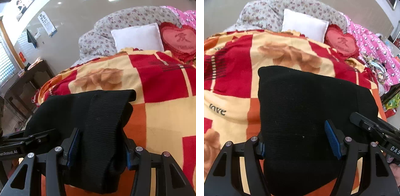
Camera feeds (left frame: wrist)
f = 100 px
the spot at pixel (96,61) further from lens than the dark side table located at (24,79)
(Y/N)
N.
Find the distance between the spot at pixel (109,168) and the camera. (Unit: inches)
2.9 in.
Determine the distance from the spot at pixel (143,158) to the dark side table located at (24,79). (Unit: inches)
66.9 in.
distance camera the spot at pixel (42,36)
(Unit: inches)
47.1 in.
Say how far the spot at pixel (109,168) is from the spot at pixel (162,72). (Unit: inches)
9.4 in.
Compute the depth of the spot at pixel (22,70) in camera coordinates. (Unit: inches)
55.2 in.
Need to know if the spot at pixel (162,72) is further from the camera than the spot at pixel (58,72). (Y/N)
N.
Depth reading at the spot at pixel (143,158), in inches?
2.3 in.
